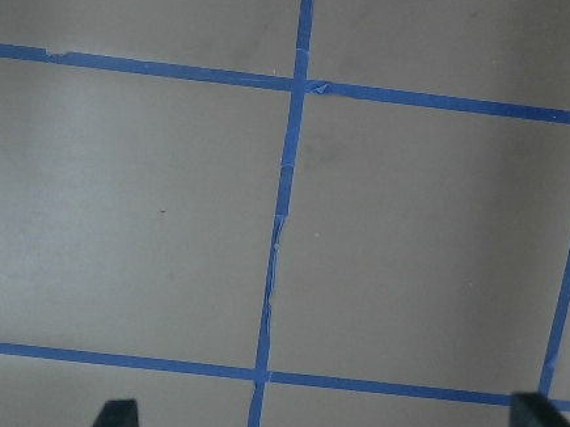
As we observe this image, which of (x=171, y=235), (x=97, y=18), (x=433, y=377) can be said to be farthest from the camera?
(x=433, y=377)

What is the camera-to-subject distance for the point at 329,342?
506mm

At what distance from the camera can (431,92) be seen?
1.515ft

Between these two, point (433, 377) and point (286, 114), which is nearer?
point (286, 114)

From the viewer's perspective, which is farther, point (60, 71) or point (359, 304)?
point (359, 304)

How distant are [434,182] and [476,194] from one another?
0.114 ft

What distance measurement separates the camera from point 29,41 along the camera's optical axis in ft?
1.457

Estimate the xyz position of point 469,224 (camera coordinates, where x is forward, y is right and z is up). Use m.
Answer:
(0.486, 0.146, -0.009)

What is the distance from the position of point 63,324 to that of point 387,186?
0.283 meters

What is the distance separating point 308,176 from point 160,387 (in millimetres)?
215

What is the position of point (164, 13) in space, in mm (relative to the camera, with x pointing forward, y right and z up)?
(443, -89, 147)

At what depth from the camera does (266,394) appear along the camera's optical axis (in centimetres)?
51.5

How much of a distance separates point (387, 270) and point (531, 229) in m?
0.119

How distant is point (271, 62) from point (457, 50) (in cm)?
14.0

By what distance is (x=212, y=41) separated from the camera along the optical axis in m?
0.448

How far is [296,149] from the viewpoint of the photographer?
1.538 feet

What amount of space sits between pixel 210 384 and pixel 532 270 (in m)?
0.279

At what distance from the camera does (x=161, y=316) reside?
497mm

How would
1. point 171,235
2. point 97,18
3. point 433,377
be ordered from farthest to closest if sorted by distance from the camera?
point 433,377 > point 171,235 > point 97,18

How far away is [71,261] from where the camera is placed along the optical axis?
1.588 feet

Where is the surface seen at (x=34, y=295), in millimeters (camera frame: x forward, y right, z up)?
(489, -201, -66)

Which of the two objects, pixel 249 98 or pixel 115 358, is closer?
pixel 249 98

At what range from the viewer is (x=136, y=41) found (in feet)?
1.465
